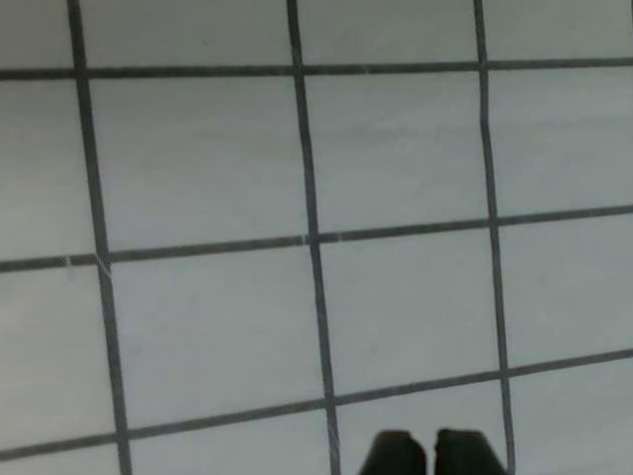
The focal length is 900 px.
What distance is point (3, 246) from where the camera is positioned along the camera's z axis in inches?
7.65

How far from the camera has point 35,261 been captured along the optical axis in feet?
0.64

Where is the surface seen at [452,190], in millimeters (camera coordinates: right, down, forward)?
(34, -12, 225)

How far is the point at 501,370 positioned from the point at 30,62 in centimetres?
13.2

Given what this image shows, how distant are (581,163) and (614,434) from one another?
7.5cm

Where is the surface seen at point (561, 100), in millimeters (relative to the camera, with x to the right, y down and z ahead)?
(65, -36, 235)

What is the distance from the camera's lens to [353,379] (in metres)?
0.22

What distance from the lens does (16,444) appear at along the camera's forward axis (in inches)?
7.69

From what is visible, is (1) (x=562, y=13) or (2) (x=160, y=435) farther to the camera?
(1) (x=562, y=13)

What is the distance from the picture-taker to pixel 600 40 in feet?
0.79

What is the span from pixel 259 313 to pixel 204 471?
3.8cm

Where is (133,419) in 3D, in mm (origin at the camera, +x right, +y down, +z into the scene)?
(-40, 40, 202)

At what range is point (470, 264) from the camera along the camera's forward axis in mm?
227

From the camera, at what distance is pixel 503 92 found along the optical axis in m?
0.23

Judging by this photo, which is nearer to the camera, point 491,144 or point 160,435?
point 160,435

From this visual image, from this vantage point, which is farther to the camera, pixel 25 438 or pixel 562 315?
pixel 562 315

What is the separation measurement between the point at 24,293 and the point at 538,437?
5.17 inches

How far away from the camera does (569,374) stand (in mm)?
236

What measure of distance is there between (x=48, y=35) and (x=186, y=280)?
0.191ft

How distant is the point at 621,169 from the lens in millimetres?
242
